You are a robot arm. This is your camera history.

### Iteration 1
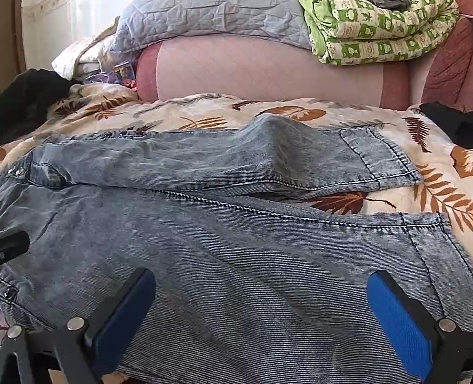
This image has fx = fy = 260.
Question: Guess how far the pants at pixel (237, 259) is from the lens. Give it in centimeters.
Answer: Roughly 19.2 cm.

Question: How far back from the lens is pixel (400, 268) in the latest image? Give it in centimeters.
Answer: Roughly 16.5 cm.


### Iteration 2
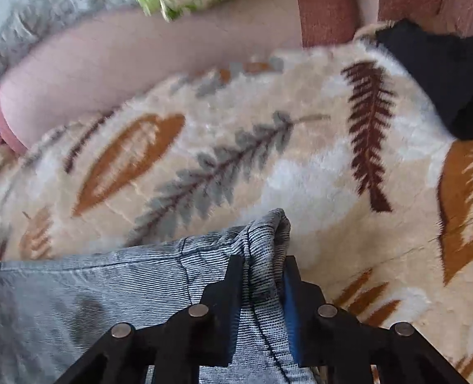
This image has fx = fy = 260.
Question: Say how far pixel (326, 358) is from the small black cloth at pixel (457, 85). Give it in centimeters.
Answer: Roughly 24.9 cm.

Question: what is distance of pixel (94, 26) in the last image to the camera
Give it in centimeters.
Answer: Roughly 28.4 cm.


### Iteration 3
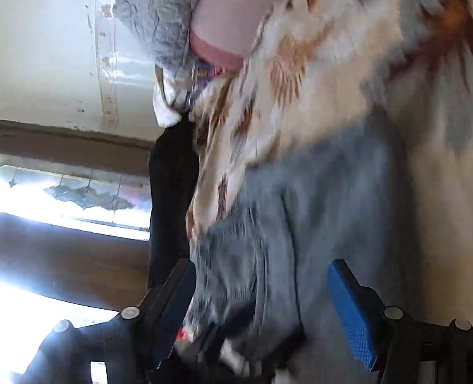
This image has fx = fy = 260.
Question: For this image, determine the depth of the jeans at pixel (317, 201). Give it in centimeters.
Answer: Roughly 18.4 cm.

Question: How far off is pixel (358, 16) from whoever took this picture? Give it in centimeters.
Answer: Roughly 17.0 cm.

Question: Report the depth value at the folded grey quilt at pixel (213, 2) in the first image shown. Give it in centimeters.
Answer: Roughly 51.9 cm.


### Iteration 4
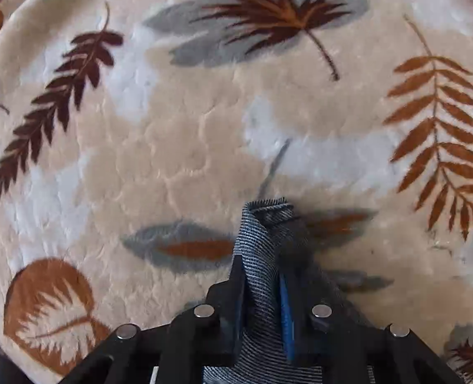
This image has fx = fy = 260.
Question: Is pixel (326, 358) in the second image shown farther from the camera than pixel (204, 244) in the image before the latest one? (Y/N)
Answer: N.

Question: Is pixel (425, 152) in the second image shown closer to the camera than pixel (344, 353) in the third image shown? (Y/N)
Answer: N.

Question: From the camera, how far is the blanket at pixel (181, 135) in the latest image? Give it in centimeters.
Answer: Roughly 15.5 cm.

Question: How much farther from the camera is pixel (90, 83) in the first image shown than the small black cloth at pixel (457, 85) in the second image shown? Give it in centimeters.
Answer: 52.4 cm.

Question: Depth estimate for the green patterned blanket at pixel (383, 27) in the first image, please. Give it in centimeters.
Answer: Roughly 40.2 cm.

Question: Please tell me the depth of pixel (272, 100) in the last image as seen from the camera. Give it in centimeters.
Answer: Roughly 15.5 cm.

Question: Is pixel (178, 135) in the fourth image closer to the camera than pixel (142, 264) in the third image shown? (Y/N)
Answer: Y.

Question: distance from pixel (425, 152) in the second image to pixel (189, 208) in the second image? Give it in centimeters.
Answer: Roughly 21.8 cm.

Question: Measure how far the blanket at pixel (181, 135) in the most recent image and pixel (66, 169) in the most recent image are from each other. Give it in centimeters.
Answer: Roughly 9.3 cm.

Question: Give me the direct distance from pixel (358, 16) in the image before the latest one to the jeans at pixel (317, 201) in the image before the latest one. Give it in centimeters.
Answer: Roughly 17.5 cm.

